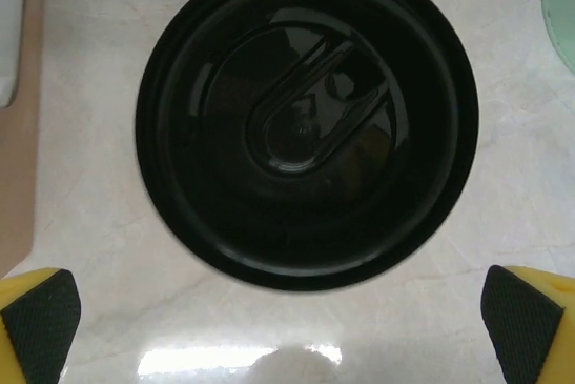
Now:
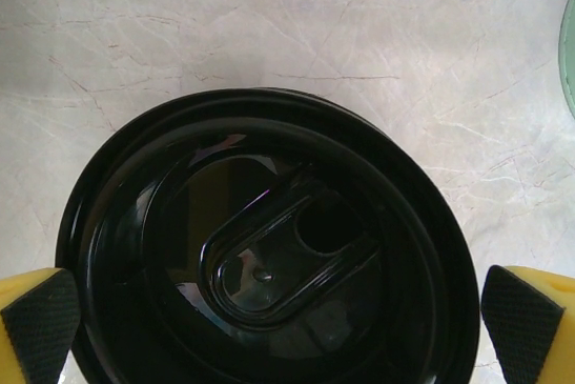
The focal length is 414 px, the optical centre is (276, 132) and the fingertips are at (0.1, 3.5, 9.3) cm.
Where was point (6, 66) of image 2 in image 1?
out of view
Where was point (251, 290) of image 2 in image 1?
[291, 144]
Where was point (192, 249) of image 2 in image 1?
[239, 115]
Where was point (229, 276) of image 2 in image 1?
[272, 133]
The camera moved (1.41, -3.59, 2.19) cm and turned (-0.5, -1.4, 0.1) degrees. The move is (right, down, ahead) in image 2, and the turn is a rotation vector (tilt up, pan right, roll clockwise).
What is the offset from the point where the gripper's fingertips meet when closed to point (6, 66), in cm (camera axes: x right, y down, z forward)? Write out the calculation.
In image 1: out of view, so can't triangulate
Depth by eye ≈ 14.0 cm
Right of the camera = (x - centre x) × depth / focal length = (6 - 276) × 14.0 / 414 = -9.1 cm
Down from the camera = (y - centre y) × depth / focal length = (66 - 132) × 14.0 / 414 = -2.2 cm
Offset = (right, down, depth) - fingertips = (-9.1, -2.2, 14.0) - (0.1, 3.5, 9.3) = (-9.2, -5.7, 4.7) cm
Between the fingers? no
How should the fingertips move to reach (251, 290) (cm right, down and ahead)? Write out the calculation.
In image 1: (291, 144)
Lens distortion: small
Without the rotation = (291, 144) rotated by (0.5, 1.4, -0.1) degrees = (301, 140)
Disparity in y = 140 - 290 = -150 px
Pixels from centre = 140 - 132 = 8 px
Depth = (focal length × move down - pixels from centre × move ahead) / disparity = (414 × (-3.59) - 8 × 2.19) / (-150) = (-1486.26 - 17.52) / (-150) = -1503.78 / (-150) = 10.0 cm
Right of the camera = (x - centre x) × depth / focal length = (251 - 276) × 10.0 / 414 = -0.6 cm
Down from the camera = (y - centre y) × depth / focal length = (290 - 132) × 10.0 / 414 = 3.8 cm
Offset = (right, down, depth) - fingertips = (-0.6, 3.8, 10.0) - (0.1, 3.5, 9.3) = (-0.7, 0.3, 0.7) cm
Between the fingers? maybe
